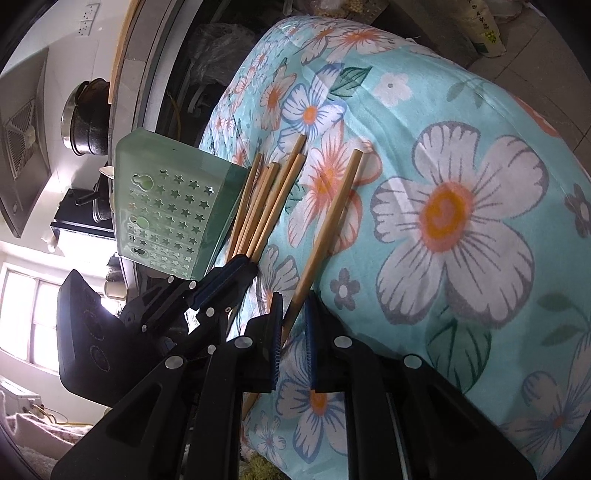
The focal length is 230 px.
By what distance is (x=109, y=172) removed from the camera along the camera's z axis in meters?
0.188

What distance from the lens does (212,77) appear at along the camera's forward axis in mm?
470

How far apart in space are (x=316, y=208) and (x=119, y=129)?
0.539 meters

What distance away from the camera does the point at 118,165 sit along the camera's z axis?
154mm

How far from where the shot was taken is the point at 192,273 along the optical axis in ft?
0.912

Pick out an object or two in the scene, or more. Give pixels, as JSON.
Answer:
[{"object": "window", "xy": [19, 314]}]

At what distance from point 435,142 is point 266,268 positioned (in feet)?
0.419

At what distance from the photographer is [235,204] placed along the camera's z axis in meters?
0.209

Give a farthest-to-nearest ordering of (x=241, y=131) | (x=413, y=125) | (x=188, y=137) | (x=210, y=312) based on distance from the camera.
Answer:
(x=188, y=137) > (x=241, y=131) > (x=210, y=312) > (x=413, y=125)

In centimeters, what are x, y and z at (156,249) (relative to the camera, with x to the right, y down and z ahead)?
(-16.5, 0.7, 23.8)

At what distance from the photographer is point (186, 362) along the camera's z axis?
6.6 cm

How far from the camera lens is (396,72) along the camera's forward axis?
0.069m

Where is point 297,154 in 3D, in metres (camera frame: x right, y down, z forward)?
(0.003, -0.056, 0.134)

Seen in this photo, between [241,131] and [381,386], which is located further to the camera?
[241,131]

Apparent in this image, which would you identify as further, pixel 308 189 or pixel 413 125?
pixel 308 189

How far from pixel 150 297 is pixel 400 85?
0.757 ft

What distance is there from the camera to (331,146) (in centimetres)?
10.6

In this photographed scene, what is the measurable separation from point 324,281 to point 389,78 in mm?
98
